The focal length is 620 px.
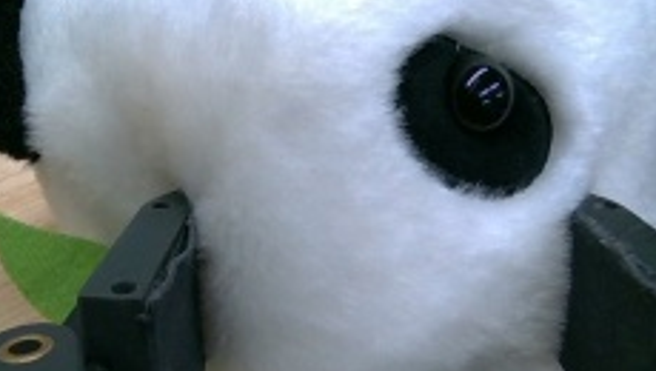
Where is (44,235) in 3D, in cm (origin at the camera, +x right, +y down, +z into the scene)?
(-6.4, 1.1, 13.7)

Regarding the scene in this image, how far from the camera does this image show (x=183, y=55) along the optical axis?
10.4cm

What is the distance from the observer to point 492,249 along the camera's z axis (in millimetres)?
99

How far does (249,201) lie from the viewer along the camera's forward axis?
0.328ft

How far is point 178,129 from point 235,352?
3.9 cm

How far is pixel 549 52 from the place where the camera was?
0.327 feet

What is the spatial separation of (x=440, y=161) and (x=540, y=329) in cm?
3.0

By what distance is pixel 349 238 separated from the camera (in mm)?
96

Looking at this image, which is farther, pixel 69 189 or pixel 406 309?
pixel 69 189

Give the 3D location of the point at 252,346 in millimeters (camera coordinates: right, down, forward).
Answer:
(-12, 27, 100)

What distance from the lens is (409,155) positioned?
0.095 meters

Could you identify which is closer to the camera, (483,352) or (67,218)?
(483,352)

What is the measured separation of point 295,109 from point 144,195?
4.0cm

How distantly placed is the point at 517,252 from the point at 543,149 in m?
0.018

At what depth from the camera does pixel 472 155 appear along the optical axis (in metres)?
0.099

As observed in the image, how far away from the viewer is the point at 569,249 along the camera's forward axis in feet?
0.302

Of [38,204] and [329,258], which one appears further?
[38,204]
